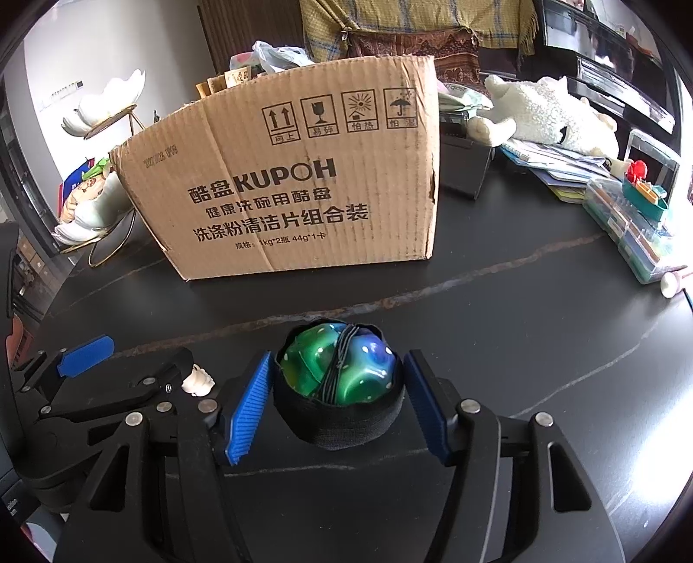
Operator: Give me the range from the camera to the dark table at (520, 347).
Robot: 14.2cm
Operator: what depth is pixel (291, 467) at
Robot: 12.2cm
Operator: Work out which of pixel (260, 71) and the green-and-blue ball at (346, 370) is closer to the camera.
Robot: the green-and-blue ball at (346, 370)
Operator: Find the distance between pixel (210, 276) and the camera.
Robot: 22.9cm
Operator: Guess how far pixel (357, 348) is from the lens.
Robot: 10.7cm
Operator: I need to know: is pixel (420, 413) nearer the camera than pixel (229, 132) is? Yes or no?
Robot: yes
